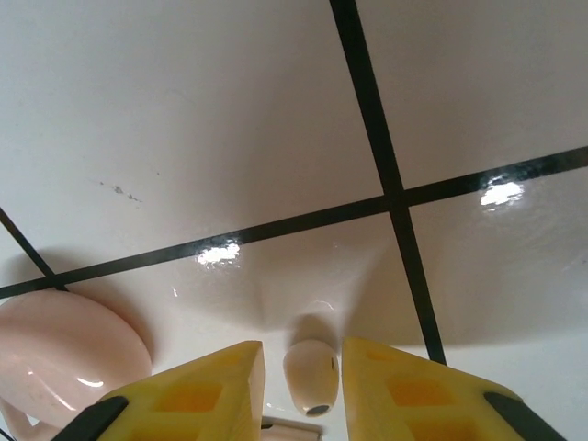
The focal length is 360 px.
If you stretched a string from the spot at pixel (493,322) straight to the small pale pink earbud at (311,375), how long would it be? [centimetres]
about 4.6cm
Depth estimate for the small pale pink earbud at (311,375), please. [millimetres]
about 92mm
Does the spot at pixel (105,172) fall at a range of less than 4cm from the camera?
no
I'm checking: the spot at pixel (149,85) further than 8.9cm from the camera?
no
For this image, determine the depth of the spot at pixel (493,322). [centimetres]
about 8.5cm
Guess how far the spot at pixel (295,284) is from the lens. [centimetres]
about 9.0cm
